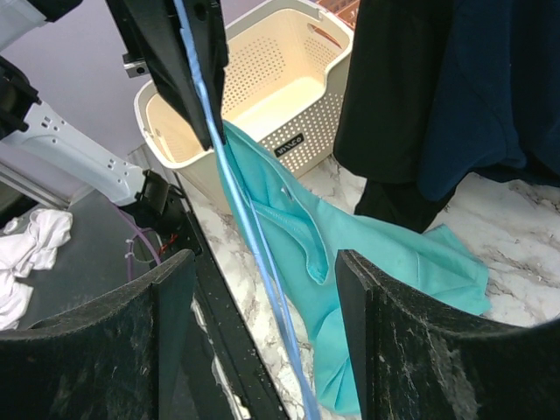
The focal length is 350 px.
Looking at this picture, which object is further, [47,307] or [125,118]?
[125,118]

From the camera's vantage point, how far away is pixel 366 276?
0.350 ft

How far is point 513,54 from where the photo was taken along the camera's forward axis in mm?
267

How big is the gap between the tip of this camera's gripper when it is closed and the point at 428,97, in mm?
261

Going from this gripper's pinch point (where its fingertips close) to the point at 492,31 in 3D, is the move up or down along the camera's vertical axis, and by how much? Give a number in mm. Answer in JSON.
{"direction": "up", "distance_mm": 148}

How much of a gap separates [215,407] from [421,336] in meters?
0.553

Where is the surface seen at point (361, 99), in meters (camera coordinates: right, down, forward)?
(0.083, -0.116, 0.354)

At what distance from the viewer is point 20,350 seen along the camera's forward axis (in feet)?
0.154

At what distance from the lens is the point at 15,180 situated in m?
0.753

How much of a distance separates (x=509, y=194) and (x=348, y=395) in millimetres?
392

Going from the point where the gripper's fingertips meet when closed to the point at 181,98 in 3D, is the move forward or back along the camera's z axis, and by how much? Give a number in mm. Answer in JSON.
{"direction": "forward", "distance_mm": 73}

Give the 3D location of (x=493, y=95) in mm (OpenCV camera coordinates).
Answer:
(176, -96, 283)

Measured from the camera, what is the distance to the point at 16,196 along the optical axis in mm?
1053

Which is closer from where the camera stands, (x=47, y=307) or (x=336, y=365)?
(x=336, y=365)

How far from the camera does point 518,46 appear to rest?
0.857 ft

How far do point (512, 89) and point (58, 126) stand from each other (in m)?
0.544

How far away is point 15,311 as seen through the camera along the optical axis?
73.7 centimetres

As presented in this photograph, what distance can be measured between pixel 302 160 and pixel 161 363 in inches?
22.11

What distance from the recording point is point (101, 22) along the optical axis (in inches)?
25.86

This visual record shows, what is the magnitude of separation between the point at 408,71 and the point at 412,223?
295mm

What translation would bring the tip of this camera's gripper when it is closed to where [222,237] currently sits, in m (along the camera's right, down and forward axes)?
(-0.108, 0.032, 0.524)

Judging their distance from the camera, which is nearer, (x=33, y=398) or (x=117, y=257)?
(x=33, y=398)

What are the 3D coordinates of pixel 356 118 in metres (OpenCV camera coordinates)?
(0.082, -0.102, 0.377)

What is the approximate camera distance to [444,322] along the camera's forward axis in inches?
2.71

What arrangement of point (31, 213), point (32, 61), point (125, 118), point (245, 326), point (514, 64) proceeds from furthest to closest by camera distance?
point (31, 213)
point (125, 118)
point (32, 61)
point (245, 326)
point (514, 64)

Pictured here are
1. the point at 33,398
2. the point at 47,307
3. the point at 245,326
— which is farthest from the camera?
the point at 47,307

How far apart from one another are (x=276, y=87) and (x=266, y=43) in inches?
4.35
